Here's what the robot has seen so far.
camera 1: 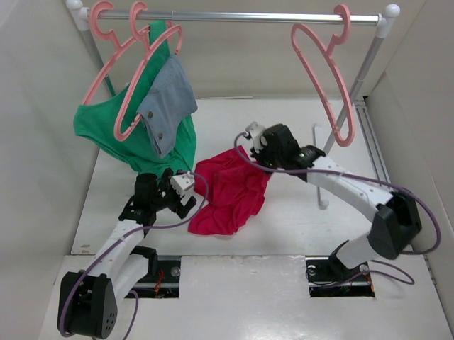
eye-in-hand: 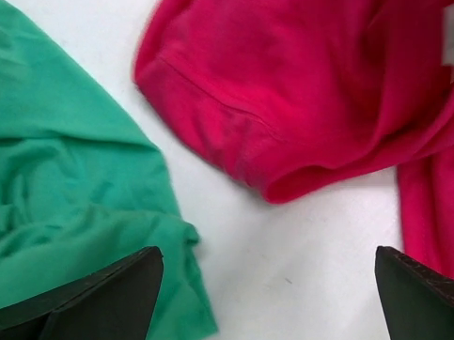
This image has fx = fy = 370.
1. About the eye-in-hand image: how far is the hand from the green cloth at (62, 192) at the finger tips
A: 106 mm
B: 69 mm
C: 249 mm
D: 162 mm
D
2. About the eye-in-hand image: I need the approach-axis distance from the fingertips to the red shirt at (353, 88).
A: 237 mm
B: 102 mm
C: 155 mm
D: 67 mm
B
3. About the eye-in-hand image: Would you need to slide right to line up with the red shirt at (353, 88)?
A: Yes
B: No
A
